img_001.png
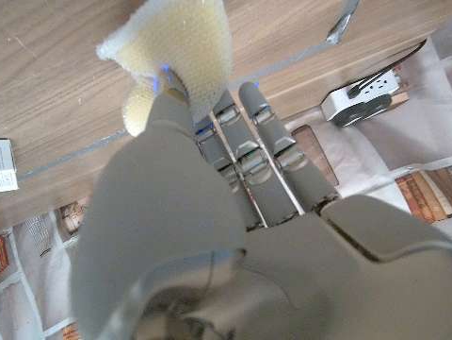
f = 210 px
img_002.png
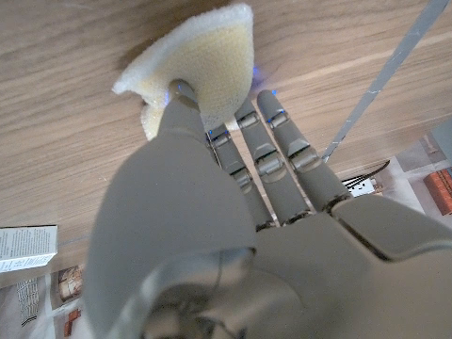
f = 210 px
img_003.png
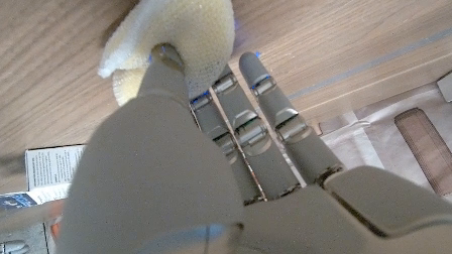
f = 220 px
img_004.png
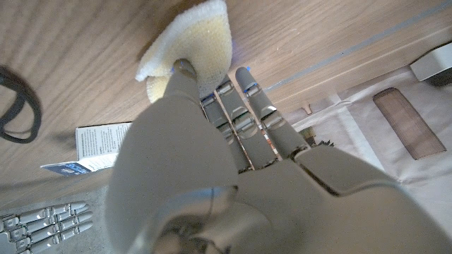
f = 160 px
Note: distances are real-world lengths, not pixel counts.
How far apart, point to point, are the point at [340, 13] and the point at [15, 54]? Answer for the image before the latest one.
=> 202 millimetres.
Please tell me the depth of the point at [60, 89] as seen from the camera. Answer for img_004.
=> 128 millimetres.
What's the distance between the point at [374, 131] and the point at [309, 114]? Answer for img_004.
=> 148 millimetres.
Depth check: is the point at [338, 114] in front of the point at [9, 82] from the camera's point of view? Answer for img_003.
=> No.
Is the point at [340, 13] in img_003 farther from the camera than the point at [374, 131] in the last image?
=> No.
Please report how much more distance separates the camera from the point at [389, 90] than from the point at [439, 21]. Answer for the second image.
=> 67 millimetres.
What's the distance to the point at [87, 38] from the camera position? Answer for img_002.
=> 107 millimetres.
